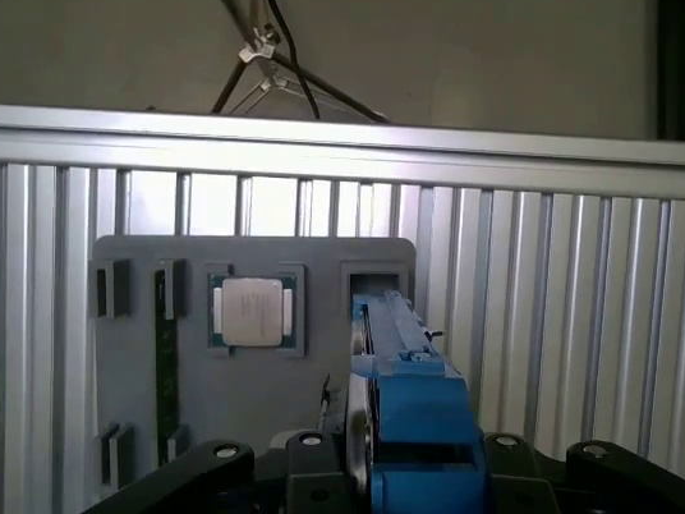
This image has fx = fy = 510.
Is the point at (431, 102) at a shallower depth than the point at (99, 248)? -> Nope
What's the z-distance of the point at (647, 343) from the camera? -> 0.337 meters
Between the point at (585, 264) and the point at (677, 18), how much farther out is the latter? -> 0.709 meters
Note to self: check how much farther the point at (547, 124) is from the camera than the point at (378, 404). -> 1.018 meters
